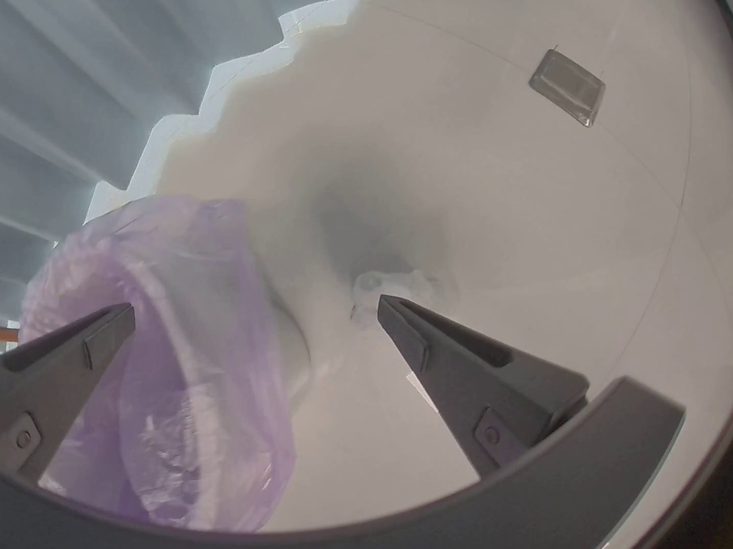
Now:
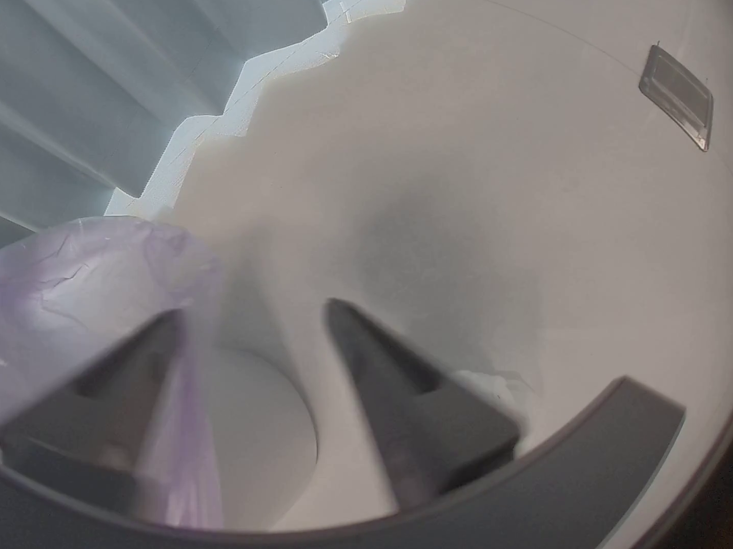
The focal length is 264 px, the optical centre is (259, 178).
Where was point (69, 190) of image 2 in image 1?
[56, 189]
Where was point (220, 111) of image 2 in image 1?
[195, 111]
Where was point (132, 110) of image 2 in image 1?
[115, 111]
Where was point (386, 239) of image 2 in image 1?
[337, 199]
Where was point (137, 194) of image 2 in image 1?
[123, 186]
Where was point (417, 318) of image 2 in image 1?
[364, 250]
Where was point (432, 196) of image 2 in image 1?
[367, 167]
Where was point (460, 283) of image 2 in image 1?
[390, 223]
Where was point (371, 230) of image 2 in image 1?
[326, 194]
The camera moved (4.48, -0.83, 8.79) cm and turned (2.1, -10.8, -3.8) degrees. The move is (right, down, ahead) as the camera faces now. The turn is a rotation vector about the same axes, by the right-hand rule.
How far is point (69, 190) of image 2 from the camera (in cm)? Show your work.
In image 1: (56, 189)
Lens distortion: too large to triangulate
Estimated depth ≈ 45.8 cm
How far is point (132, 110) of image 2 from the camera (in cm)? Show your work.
In image 1: (115, 111)
Lens distortion: too large to triangulate
Estimated depth ≈ 43.3 cm
